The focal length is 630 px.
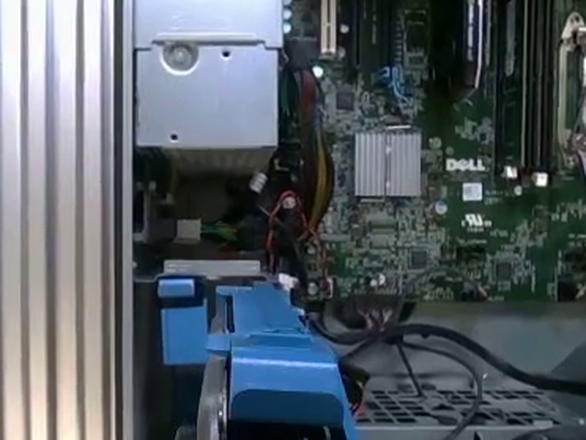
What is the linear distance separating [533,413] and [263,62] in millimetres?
261

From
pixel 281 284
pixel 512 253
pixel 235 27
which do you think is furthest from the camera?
pixel 512 253

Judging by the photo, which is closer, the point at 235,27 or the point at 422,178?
the point at 235,27

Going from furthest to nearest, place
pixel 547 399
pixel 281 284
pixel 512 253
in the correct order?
pixel 512 253 → pixel 547 399 → pixel 281 284

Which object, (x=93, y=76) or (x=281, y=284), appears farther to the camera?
(x=93, y=76)

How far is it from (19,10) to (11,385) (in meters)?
0.27

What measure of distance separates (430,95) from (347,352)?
181 millimetres

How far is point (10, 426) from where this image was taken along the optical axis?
421 millimetres

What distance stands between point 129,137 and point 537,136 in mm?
277

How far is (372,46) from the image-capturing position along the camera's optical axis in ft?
1.42

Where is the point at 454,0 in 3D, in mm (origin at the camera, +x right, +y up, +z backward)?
(93, 128, -390)

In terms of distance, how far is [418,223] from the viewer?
434mm

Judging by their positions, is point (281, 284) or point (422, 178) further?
point (422, 178)

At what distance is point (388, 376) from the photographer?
1.442 feet

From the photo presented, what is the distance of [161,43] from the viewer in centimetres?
27.3

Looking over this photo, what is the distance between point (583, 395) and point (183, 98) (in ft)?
0.92

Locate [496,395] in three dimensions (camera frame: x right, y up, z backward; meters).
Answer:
(0.133, -0.115, -0.420)

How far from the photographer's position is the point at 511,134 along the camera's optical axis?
1.391 ft

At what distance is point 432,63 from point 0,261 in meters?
0.32

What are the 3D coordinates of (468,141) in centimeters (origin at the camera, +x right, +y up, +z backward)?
(11.6, 5.2, -43.9)

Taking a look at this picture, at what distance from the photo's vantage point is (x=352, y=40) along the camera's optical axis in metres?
0.43

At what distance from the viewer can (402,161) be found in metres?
0.43

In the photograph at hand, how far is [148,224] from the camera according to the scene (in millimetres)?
294
